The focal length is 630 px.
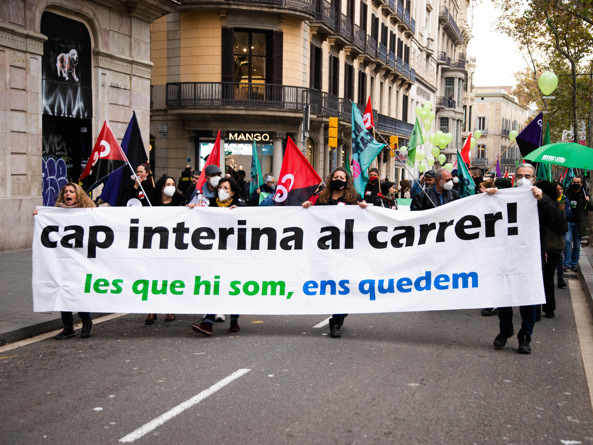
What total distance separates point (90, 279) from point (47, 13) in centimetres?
936

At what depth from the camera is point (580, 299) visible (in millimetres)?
9422

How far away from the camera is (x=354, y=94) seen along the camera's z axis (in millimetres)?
35512

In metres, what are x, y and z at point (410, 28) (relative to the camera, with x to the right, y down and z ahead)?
(8.60, -14.60, 46.99)

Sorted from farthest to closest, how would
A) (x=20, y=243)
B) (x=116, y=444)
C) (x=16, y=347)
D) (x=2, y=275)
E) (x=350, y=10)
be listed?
(x=350, y=10) → (x=20, y=243) → (x=2, y=275) → (x=16, y=347) → (x=116, y=444)

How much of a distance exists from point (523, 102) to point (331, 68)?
29210 mm

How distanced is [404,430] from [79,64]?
1323 cm

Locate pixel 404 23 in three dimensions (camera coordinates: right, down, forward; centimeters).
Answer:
(775, -1422, 4469)

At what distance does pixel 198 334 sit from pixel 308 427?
2.88 meters

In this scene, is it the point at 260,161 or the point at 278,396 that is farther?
the point at 260,161

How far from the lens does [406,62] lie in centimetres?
4712

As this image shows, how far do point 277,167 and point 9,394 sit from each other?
75.3 ft

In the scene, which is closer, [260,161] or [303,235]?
[303,235]

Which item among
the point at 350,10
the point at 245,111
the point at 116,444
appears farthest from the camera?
the point at 350,10

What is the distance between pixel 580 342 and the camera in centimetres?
676

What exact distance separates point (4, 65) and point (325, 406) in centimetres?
1074

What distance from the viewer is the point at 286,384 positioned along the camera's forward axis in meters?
5.03

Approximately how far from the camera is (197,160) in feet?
90.2

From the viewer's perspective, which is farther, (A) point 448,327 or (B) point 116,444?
(A) point 448,327

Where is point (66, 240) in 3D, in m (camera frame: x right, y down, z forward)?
(-2.49, 0.20, 6.85)

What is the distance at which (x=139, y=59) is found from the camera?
16633mm

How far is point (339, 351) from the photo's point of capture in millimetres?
6068

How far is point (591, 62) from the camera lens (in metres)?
30.8
